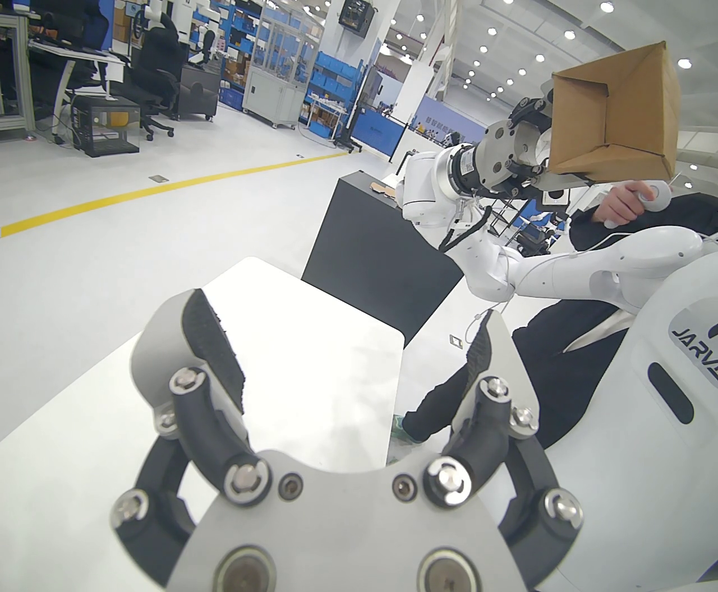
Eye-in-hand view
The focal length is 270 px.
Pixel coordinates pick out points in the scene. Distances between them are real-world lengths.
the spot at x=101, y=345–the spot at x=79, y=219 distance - 3 ft.
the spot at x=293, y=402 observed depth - 2 ft.
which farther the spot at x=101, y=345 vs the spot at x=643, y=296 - The spot at x=101, y=345.
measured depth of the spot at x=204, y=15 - 11 ft.
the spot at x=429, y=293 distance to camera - 4 ft.
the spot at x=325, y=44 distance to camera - 18 ft.
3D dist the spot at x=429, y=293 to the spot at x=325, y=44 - 22 ft.
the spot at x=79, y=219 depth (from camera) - 5 ft.
